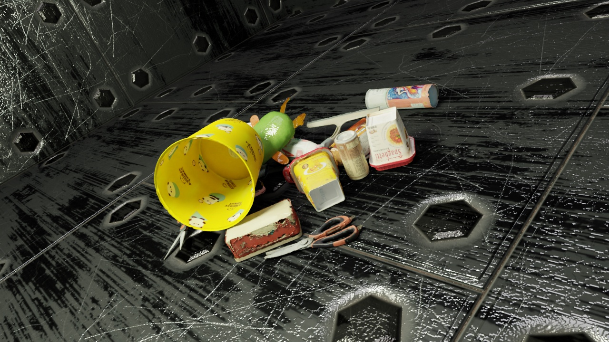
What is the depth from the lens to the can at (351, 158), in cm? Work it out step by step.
Edges: (343, 131), (360, 179)
Physical size across the view ≈ 12.7 cm
Size in pixels = sqrt((360 - 343)^2 + (179 - 131)^2) = 51 px
Focal length ≈ 440 px
Depth = focal length * physical size / size in pixels = 440 * 12.7 / 51 = 109.6 cm
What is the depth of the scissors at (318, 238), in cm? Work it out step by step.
Edges: (264, 258), (361, 226)
Physical size across the view ≈ 22.3 cm
Size in pixels = sqrt((361 - 264)^2 + (258 - 226)^2) = 102 px
Depth = focal length * physical size / size in pixels = 440 * 22.3 / 102 = 96.2 cm
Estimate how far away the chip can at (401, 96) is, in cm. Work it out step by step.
Edges: (364, 99), (438, 95)
Physical size across the view ≈ 22.4 cm
Size in pixels = sqrt((438 - 364)^2 + (99 - 95)^2) = 74 px
Depth = focal length * physical size / size in pixels = 440 * 22.4 / 74 = 133.2 cm
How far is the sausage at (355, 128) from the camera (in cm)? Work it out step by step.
Edges: (331, 145), (367, 141)
Physical size across the view ≈ 11.1 cm
Size in pixels = sqrt((367 - 331)^2 + (145 - 141)^2) = 36 px
Depth = focal length * physical size / size in pixels = 440 * 11.1 / 36 = 135.7 cm
